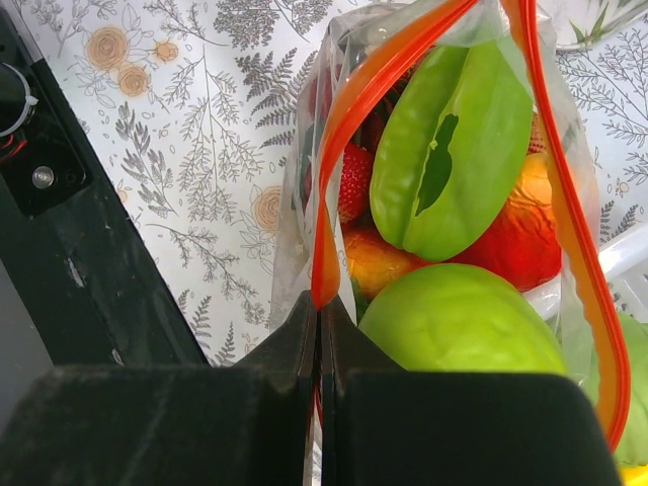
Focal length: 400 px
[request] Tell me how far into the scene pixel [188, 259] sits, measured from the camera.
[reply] 33.7 cm.
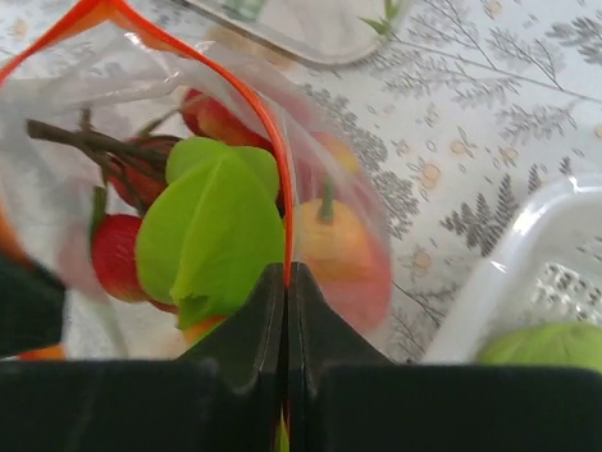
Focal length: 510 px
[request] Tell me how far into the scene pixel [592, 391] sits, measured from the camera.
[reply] 3.3 cm.
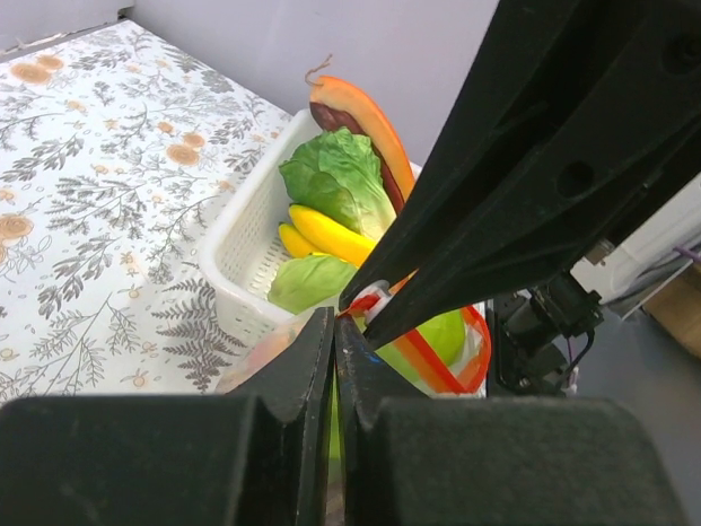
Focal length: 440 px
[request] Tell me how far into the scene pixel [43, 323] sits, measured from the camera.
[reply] 34.9 cm.
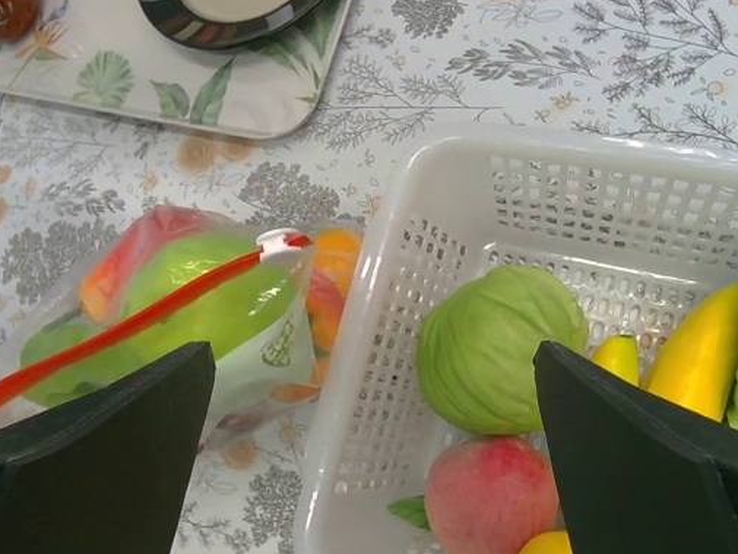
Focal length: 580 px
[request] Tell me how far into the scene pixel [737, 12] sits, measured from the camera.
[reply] 37.6 cm.
